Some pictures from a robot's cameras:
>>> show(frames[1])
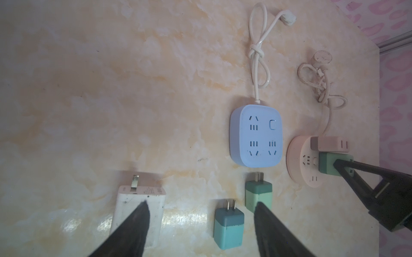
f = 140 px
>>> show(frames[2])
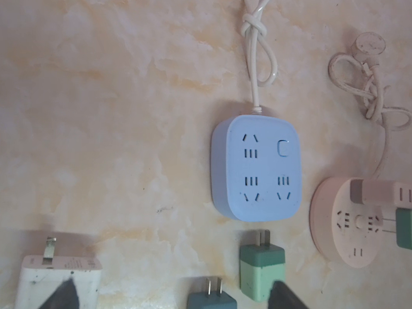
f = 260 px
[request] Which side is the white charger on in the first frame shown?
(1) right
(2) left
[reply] 2
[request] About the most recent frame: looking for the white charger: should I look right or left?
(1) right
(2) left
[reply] 2
